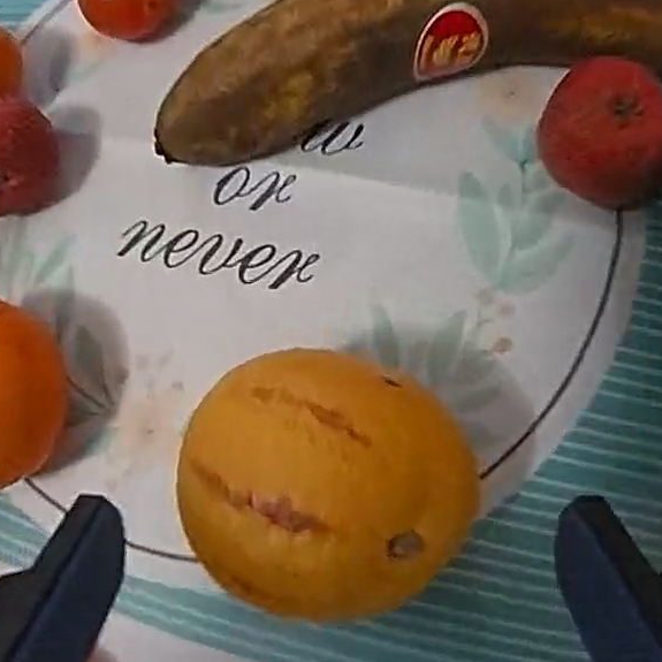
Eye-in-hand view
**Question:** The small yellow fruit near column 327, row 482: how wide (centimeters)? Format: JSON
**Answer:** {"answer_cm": 5.3}

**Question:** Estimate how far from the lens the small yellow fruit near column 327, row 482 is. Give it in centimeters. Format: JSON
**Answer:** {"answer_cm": 10.7}

